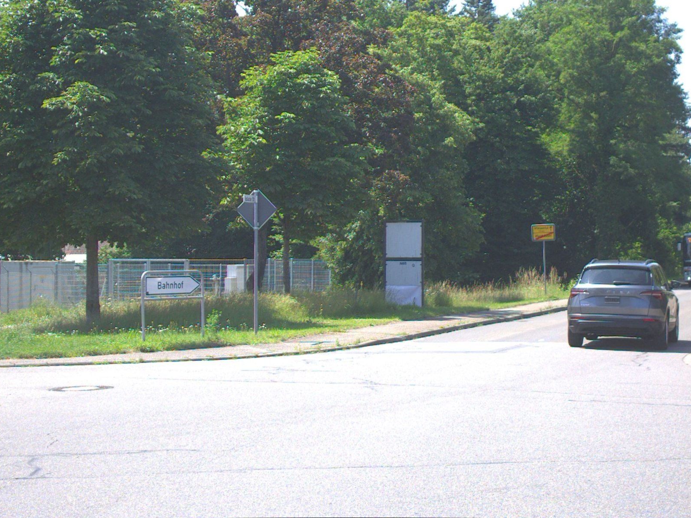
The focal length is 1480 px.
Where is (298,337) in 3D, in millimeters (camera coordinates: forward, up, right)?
(28577, -1511, -906)

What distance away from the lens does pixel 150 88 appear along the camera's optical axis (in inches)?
1313

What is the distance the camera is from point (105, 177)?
32.5m

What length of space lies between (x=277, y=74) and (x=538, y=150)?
1626 inches

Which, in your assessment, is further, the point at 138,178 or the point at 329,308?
the point at 329,308

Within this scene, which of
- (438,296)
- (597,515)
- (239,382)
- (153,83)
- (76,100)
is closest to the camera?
(597,515)

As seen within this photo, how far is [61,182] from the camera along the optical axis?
32444mm

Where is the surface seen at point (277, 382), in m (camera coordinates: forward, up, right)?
(18.23, -1.52, -0.83)

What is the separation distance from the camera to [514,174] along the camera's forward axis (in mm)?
79540

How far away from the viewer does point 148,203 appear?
108ft

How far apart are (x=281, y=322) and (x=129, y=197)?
4.39 m

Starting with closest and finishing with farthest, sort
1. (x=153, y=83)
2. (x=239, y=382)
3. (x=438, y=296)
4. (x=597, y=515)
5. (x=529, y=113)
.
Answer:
(x=597, y=515), (x=239, y=382), (x=153, y=83), (x=438, y=296), (x=529, y=113)

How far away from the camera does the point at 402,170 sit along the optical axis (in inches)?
1877

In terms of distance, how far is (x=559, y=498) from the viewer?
362 inches

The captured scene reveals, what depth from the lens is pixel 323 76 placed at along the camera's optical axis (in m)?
38.2

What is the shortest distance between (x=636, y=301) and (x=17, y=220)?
49.7 ft

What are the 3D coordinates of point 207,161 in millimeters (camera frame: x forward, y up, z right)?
(35505, 2324, -3299)

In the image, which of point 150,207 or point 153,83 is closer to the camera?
point 150,207

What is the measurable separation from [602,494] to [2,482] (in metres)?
3.93

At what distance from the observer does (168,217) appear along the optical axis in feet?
112

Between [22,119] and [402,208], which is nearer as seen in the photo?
[22,119]

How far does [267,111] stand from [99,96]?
705cm

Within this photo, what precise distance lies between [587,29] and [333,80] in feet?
145
